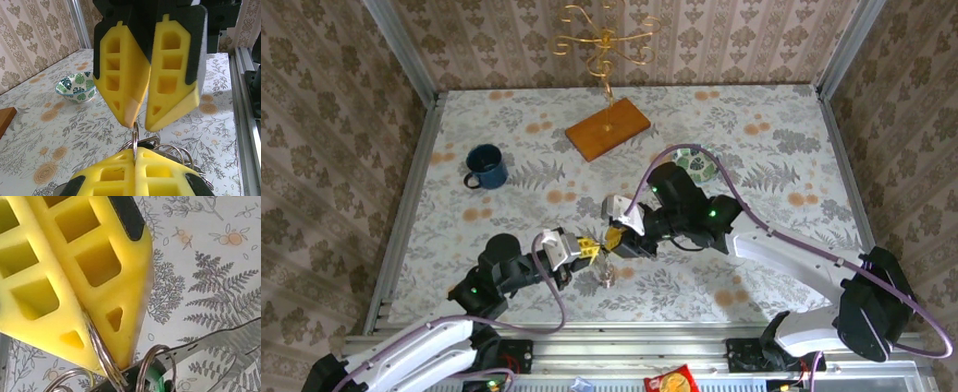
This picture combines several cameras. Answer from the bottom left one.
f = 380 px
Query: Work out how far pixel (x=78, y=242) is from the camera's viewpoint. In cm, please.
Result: 10.0
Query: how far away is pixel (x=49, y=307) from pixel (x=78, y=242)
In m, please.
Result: 0.023
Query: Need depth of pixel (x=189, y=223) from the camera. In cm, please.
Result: 34.2
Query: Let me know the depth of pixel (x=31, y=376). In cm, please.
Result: 28.8
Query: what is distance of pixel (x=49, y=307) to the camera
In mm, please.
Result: 110
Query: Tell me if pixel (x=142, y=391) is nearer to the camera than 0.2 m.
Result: yes
